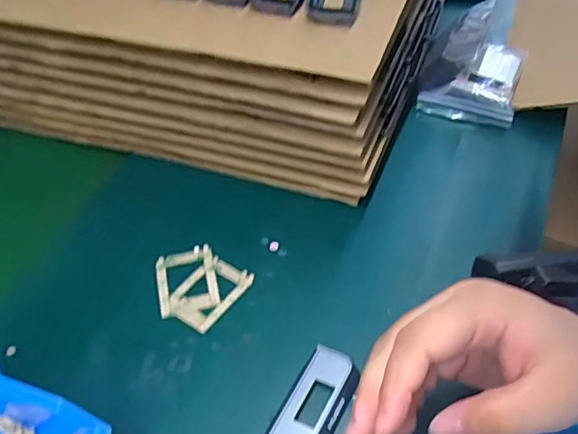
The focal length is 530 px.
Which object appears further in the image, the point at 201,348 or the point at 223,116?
the point at 223,116

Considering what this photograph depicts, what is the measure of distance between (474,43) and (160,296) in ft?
1.164

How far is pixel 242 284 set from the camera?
40.0 centimetres

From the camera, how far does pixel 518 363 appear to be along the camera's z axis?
0.228 metres

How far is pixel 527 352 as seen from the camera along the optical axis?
225 mm

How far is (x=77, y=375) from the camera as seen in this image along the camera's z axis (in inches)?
14.38

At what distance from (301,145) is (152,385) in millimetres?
202

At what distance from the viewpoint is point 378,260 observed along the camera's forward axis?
0.413 meters

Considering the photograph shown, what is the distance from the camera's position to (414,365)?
22.4 centimetres

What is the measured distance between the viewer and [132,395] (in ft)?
1.149

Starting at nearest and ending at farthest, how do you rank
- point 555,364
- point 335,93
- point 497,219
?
point 555,364 → point 335,93 → point 497,219

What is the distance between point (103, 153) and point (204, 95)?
13.9cm

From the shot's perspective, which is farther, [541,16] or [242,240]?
[541,16]

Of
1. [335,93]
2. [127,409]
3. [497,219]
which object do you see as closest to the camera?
[127,409]

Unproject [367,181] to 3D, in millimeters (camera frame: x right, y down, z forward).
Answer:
(64, -27, 424)

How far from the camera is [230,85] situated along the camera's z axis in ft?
1.368

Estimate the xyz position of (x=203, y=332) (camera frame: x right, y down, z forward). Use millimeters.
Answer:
(-56, 81, 378)

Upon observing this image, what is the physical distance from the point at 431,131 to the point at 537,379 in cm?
33.3

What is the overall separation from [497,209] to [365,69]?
6.17 inches

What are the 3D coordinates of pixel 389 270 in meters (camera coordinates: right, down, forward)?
(0.079, 0.042, 0.409)

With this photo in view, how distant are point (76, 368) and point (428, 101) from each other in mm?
370

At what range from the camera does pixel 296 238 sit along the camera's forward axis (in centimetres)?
43.1
